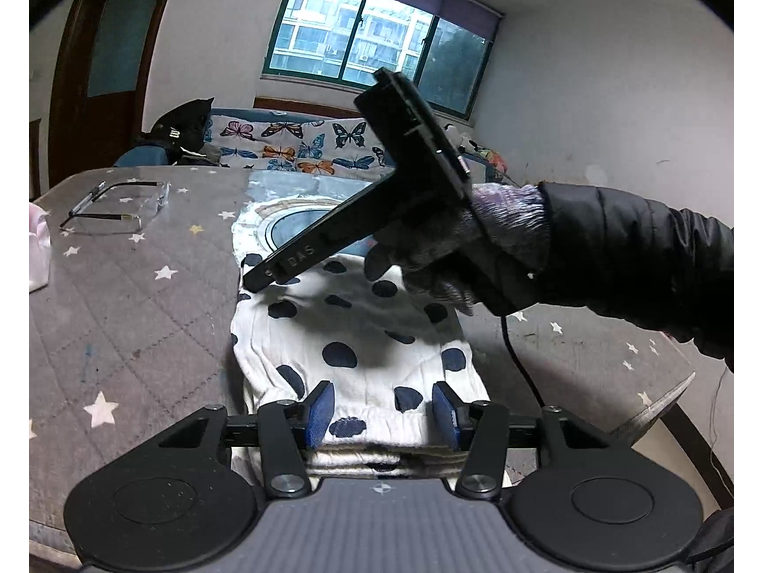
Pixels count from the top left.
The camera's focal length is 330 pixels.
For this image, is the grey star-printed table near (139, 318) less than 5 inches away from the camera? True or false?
false

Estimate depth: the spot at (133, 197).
approximately 14.7 inches

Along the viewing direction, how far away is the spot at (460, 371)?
approximately 7.6 inches

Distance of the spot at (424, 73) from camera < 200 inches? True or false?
true

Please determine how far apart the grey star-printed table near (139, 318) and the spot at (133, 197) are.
approximately 12.3 inches

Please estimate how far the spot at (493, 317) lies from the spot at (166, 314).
approximately 12.5 inches

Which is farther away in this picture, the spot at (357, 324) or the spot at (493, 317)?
the spot at (493, 317)

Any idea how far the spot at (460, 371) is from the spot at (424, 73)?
approximately 127.5 inches

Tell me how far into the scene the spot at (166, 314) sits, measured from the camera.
approximately 8.7 inches

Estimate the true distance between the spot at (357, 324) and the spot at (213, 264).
approximately 7.1 inches

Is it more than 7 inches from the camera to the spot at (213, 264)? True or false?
true

